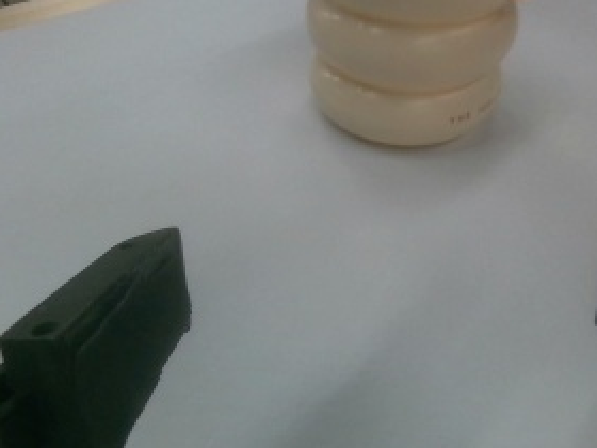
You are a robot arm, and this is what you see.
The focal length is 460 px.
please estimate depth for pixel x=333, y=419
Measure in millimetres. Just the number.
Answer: 151
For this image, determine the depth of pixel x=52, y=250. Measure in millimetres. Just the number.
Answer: 208
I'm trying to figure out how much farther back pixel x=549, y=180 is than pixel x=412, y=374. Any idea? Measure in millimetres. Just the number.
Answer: 54
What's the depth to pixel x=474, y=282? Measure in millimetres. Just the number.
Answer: 179
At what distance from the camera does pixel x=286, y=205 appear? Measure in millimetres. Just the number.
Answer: 214
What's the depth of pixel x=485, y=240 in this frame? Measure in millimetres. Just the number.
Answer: 192
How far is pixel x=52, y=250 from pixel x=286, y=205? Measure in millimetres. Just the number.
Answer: 101
